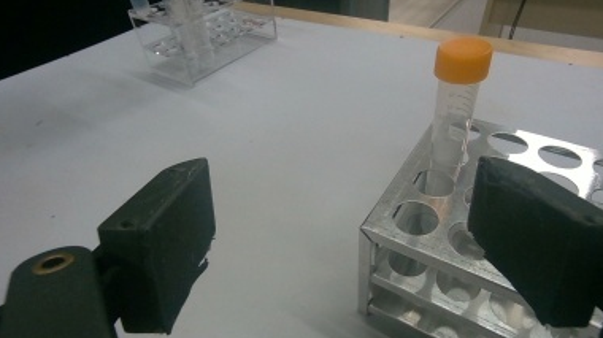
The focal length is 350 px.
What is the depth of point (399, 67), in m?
0.401
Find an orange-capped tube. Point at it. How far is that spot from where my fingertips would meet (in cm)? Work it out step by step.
Where the fingertips would meet: pixel (344, 200), depth ≈ 11.2 cm
Orange-capped tube: pixel (465, 51), depth ≈ 13.2 cm
Forward = object depth − fingertip depth = 13.2 − 11.2 = 2.0 cm
Right of the fingertips ≈ 4.8 cm
Down from the fingertips ≈ -5.6 cm
Straight-line distance = √(forward² + right² + down²) = √(2.0² + 4.8² + (-5.6)²) = 7.6 cm
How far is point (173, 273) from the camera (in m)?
0.076
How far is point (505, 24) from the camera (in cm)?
135.9
